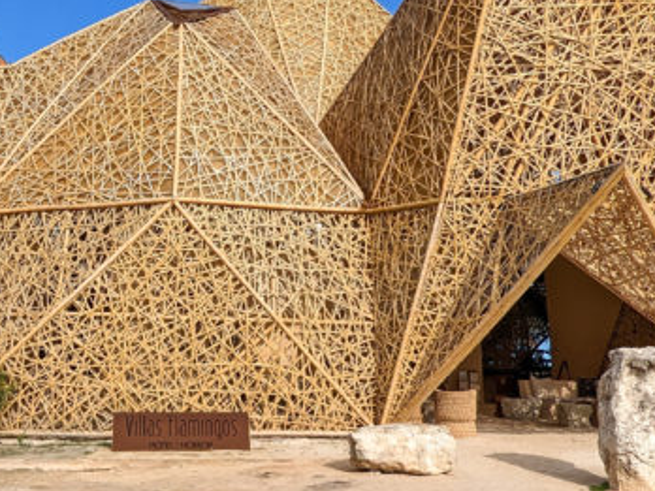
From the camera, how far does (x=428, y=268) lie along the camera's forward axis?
1386 centimetres

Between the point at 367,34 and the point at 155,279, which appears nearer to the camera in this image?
the point at 155,279

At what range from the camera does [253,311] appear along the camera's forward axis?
13468 mm

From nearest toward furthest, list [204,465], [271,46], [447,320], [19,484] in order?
[19,484] < [204,465] < [447,320] < [271,46]

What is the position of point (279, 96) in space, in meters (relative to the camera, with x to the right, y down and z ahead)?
(-1.05, -3.13, 16.73)

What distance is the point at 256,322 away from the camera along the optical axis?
13.4m

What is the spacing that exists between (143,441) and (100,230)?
4.03 m

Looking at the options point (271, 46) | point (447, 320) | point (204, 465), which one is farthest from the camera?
point (271, 46)

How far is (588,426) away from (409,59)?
7.72 metres

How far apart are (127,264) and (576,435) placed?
8.30 meters

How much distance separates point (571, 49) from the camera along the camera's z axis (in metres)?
14.3

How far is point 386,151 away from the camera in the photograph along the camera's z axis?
15.3m

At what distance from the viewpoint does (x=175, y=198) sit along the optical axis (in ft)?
44.9

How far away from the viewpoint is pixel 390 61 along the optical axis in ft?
53.4

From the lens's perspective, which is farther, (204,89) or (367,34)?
(367,34)

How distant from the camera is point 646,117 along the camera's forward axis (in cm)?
1425

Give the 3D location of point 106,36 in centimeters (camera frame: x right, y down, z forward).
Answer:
(-502, -476, 1738)

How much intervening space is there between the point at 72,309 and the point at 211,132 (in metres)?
4.30

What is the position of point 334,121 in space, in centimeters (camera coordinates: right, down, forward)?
(9, -279, 1804)

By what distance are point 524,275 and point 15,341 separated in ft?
27.0

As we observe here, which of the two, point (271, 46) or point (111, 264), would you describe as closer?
point (111, 264)

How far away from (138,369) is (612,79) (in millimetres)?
9287

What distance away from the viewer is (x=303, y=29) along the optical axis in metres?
22.5
